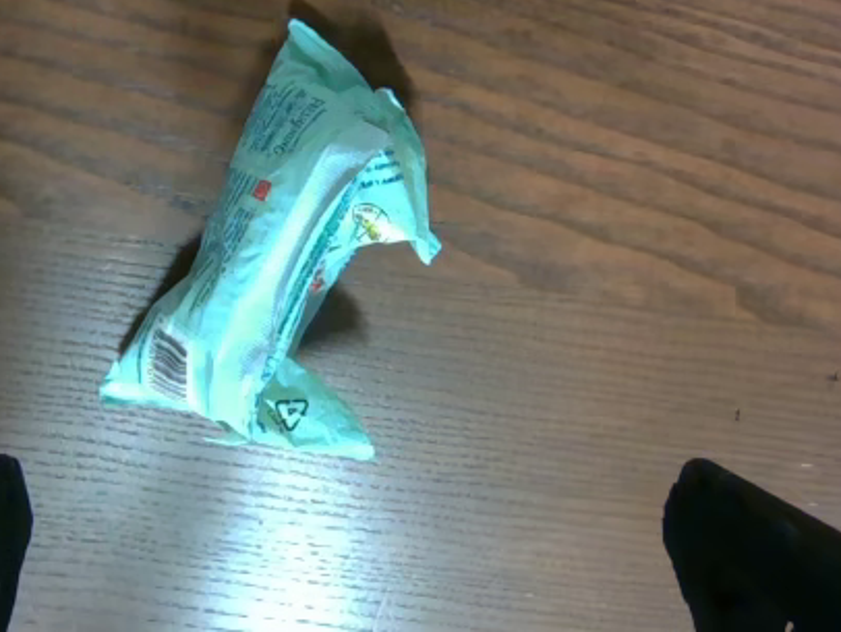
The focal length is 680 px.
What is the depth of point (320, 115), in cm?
17.5
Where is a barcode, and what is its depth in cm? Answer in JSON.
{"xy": [168, 351], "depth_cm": 18.1}
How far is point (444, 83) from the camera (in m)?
0.21
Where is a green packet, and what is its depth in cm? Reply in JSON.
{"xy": [322, 197], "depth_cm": 16.8}
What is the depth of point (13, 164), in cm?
20.2
